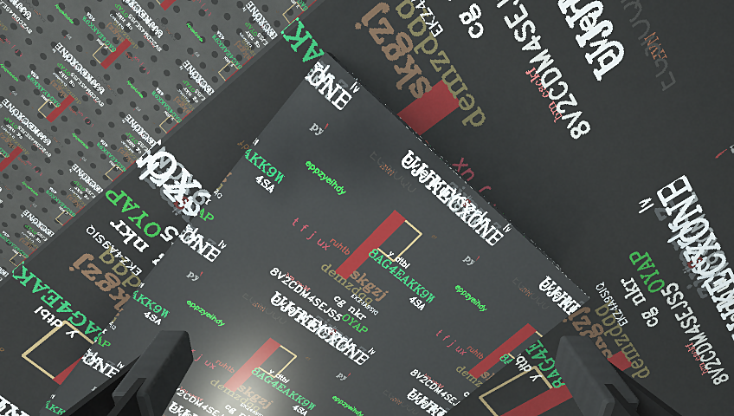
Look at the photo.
For the point at (518, 415) versus the point at (315, 240), closer to the camera is the point at (315, 240).
The photo places the book at (337, 276) at a depth of 14.0 cm.
The estimated distance from the book at (337, 276) to the point at (639, 311) is 13.9 cm.
Depth-wise, of the point at (643, 22) and the point at (126, 279), the nearer is the point at (643, 22).
